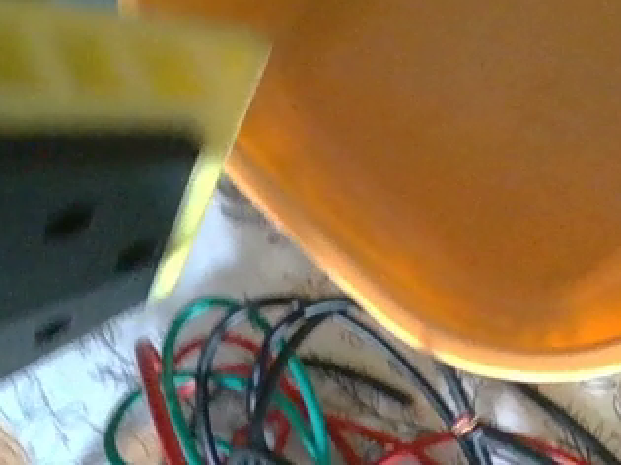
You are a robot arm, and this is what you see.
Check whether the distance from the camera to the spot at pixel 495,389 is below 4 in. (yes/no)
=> No
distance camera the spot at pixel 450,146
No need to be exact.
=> It's about 9 in away.
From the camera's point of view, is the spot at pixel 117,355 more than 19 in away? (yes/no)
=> No
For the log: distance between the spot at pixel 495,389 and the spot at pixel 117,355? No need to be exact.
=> About 5 in, straight-line.
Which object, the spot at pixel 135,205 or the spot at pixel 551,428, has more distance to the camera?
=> I think the spot at pixel 551,428.
